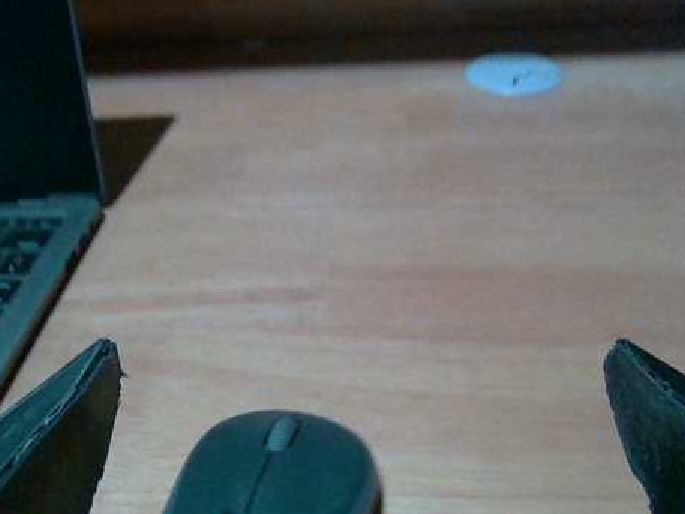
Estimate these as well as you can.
Locate the white sticker and estimate the distance from the camera (mm). Not visible? Then just say "skip".
(514, 74), 442 mm
Determine whether the spot at (143, 478) is located at a distance greater than 330 mm from the camera. True or false?
False
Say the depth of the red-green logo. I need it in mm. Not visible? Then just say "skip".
skip
